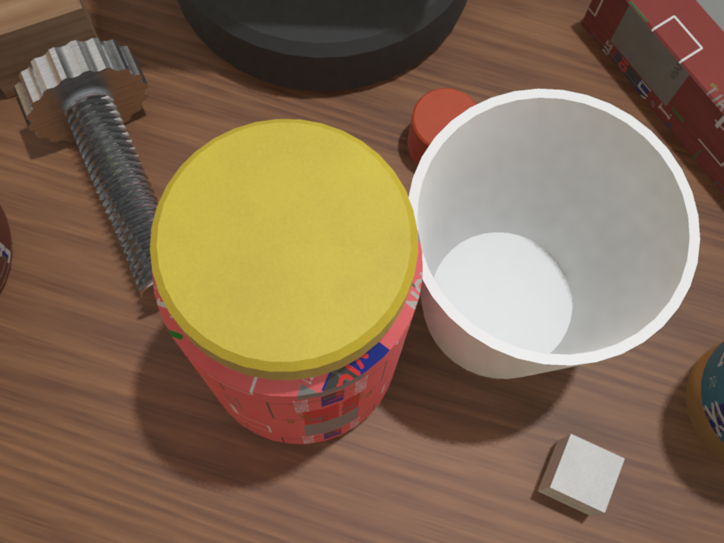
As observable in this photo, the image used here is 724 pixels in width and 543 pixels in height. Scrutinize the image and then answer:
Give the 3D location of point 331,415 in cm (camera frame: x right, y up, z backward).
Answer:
(-0.9, -4.4, -28.0)

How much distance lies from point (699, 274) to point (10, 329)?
0.271 meters

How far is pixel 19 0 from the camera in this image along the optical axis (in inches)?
13.52

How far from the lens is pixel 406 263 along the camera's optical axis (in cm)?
22.5

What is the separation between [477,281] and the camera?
0.357 metres

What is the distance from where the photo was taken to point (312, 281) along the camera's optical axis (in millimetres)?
223

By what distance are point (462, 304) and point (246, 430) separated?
0.313 ft

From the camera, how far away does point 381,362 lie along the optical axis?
0.796 feet

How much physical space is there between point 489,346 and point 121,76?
0.587ft

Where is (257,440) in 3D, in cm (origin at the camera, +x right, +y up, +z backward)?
(-3.9, -6.3, -34.0)

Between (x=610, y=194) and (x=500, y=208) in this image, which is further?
(x=500, y=208)

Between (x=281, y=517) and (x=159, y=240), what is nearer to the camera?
(x=159, y=240)

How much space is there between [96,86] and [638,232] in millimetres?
203

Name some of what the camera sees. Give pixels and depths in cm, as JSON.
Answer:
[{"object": "cube", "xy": [581, 475], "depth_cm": 32.0}, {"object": "cup", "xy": [550, 233], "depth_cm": 35.2}]

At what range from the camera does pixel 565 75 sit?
0.390m

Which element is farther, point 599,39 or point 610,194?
point 599,39

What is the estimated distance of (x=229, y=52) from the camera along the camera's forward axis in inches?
14.65

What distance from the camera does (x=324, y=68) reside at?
36.2 centimetres
